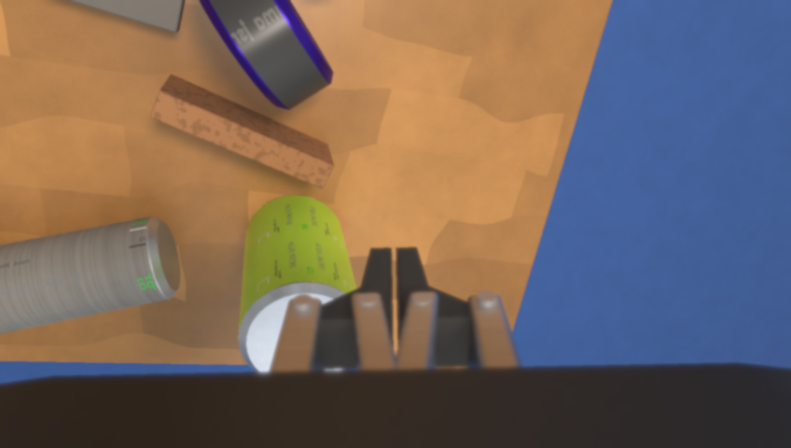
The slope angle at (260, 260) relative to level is 90°.
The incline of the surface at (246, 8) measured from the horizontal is 20°.
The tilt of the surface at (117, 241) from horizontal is 60°.
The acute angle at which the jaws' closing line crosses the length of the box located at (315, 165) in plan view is 29°.
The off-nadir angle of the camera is 28°.
